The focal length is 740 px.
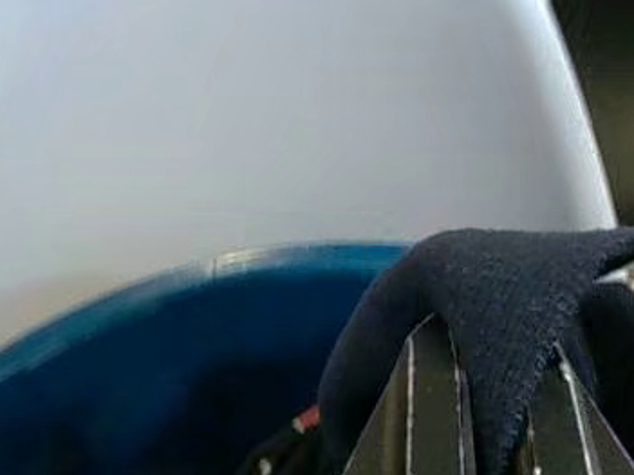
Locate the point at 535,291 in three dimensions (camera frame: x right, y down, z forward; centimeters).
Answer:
(2.6, 0.6, 8.6)

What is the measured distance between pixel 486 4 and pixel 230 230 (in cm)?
14.8

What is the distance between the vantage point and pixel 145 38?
31.1 centimetres

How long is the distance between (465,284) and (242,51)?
24.2 centimetres

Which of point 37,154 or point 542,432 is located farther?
point 37,154

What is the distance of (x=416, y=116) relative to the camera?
12.93 inches

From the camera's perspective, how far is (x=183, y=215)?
332 mm

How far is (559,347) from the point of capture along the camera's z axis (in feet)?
0.275

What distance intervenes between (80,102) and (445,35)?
0.152 metres

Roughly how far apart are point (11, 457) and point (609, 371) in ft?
0.763

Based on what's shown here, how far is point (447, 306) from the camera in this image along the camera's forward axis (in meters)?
0.094

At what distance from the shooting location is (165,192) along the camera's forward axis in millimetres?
328

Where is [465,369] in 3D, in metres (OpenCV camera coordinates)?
(0.017, 0.015, 0.084)

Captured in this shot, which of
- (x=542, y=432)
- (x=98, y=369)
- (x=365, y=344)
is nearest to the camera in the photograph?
(x=542, y=432)

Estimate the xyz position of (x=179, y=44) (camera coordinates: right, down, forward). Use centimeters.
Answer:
(-5.4, -7.9, 31.3)

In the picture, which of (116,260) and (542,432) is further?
(116,260)

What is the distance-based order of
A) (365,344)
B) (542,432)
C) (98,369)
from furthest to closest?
1. (98,369)
2. (365,344)
3. (542,432)

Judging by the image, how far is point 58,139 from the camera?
31.5cm

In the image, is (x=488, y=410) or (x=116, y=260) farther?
(x=116, y=260)

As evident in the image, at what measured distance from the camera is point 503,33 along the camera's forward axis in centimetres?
31.3

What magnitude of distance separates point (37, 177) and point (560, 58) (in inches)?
8.85

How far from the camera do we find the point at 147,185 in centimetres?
32.6
